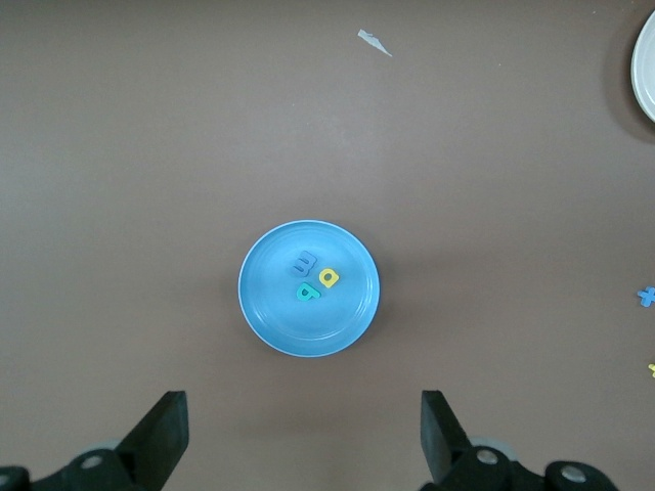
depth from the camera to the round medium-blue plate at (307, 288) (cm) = 56.8
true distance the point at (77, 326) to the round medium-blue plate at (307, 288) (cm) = 35.1
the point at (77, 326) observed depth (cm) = 58.7
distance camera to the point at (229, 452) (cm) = 61.5
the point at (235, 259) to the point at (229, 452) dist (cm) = 30.7
